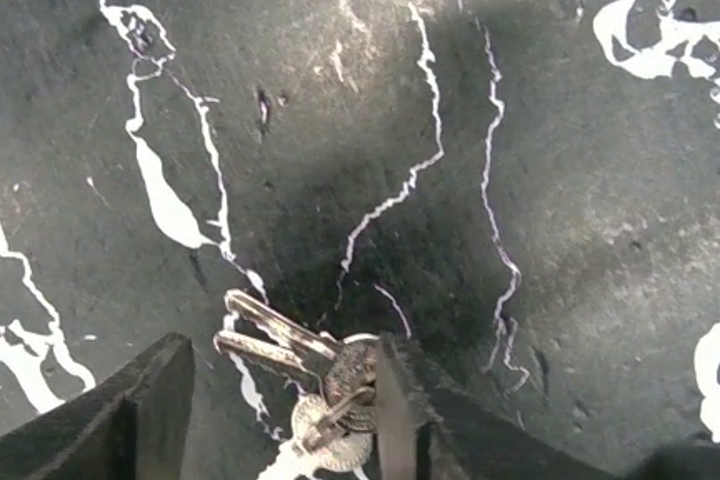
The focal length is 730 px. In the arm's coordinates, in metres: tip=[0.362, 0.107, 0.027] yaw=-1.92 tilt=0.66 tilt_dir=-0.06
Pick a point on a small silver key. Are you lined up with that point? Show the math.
Small silver key: pixel (319, 415)
Going straight down, the gripper lands at: (295, 327)
Error right in the picture: about 0.005 m
Error up in the picture: about -0.022 m
Picture right, in the arm's axes = (cos(yaw), sin(yaw)) = (cos(-1.92), sin(-1.92)) = (-0.342, -0.940)
Picture up, in the arm's axes = (-sin(yaw), cos(yaw)) = (0.940, -0.342)
Move = error right * picture right + error up * picture up = 0.005 * (-0.342, -0.940) + (-0.022) * (0.940, -0.342) = (-0.022, 0.003) m
Goal = tip + move = (0.362, 0.107) + (-0.022, 0.003) = (0.340, 0.110) m
Distance to move = sqrt((-0.022)^2 + 0.003^2) = 0.022 m
Lined up (within 0.02 m)? 0.022 >= 0.02, so no
